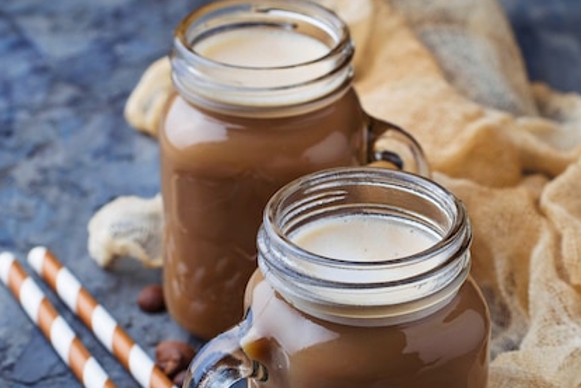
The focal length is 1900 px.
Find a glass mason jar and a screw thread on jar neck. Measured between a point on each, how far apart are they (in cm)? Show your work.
Glass mason jar: at (349, 371), depth ≈ 60.2 cm
Screw thread on jar neck: at (364, 245), depth ≈ 63.7 cm
Gap in the image plane ≈ 4.1 cm
Depth gap = 63.7 − 60.2 = 3.5 cm
Total distance = √(gap in the image plane² + depth gap²) = √(4.1² + 3.5²) = 5.4 cm
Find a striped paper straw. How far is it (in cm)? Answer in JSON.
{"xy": [76, 356], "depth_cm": 74.6}
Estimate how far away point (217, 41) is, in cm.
74.4
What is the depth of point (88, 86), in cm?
97.3
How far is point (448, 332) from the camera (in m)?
0.611
